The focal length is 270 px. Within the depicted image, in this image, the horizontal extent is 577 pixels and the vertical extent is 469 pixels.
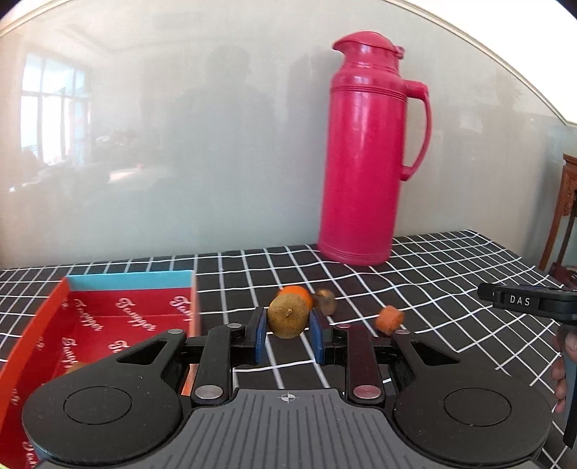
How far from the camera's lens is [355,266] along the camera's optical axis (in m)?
0.42

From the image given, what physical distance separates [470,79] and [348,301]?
0.65 meters

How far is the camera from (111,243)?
1.393 feet

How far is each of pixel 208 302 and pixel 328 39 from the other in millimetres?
486

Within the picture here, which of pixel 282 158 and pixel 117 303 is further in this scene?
pixel 282 158

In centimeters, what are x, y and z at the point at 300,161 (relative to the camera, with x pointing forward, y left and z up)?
(46.6, -2.1, 15.7)

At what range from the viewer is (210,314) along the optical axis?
0.30 metres

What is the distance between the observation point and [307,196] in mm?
494

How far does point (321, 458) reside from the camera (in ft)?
0.13

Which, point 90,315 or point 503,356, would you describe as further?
point 90,315

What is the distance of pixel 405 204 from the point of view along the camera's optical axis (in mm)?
555

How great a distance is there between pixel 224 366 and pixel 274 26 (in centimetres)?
50.6

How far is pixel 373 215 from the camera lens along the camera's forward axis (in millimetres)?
405

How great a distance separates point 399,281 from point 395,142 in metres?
0.21

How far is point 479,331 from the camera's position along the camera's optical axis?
0.887ft

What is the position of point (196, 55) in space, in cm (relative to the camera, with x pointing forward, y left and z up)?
(34.3, 15.3, 32.2)

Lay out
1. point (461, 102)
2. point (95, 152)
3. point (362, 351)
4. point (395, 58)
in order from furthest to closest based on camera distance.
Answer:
point (461, 102)
point (95, 152)
point (395, 58)
point (362, 351)

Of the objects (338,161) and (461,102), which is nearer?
(338,161)

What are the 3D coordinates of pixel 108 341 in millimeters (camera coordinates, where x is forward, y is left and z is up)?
(230, 194, -100)

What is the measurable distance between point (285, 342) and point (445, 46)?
0.71 m

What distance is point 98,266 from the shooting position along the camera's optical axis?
375mm

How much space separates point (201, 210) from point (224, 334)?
396 millimetres

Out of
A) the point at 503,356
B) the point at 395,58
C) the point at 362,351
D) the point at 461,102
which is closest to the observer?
the point at 362,351
